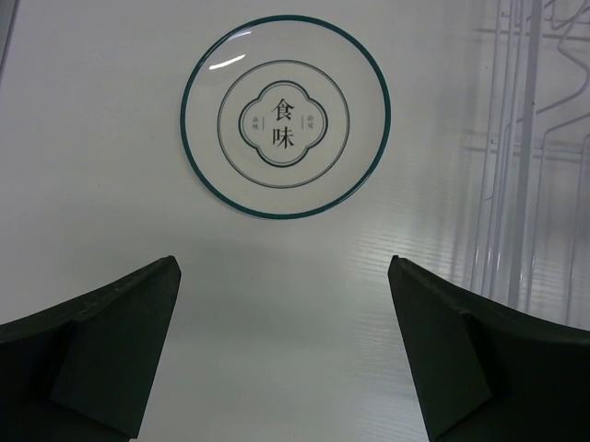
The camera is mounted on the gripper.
**Would you need to subtract from the dish rack located at (531, 255)'s x-coordinate to reach the centre's x?**
Yes

**If the centre marker had to be moved to sit on the dish rack located at (531, 255), should the marker go left or right?**
Right

